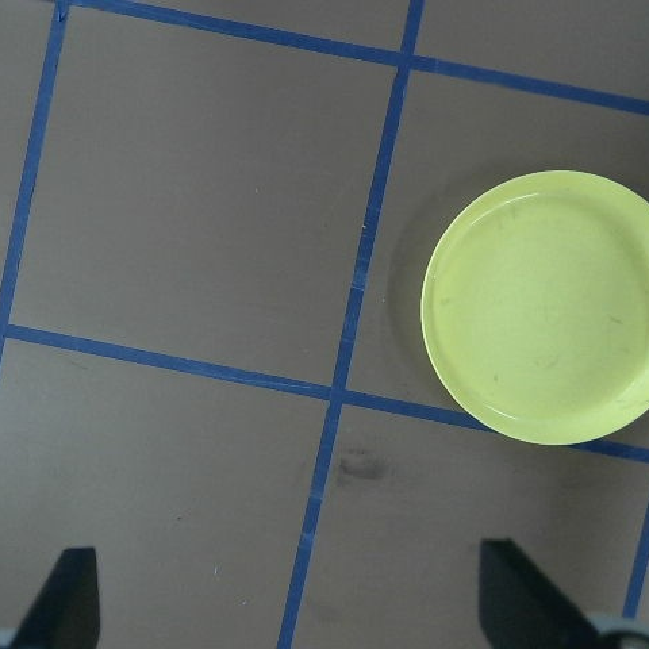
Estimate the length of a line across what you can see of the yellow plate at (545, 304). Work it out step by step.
Physical size ≈ 18.5 cm
Edges: (543, 172), (543, 442)
Size in the image = 442 - 172 = 270 px
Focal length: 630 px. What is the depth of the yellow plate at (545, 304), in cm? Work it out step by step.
Depth = focal length * physical size / size in the image = 630 * 18.5 / 270 = 43.2 cm
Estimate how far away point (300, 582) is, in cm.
44.9
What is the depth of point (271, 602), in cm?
44.9
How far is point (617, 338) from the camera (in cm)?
43.6
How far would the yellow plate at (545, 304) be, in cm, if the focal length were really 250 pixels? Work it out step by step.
Depth = focal length * physical size / size in the image = 250 * 18.5 / 270 = 17.1 cm
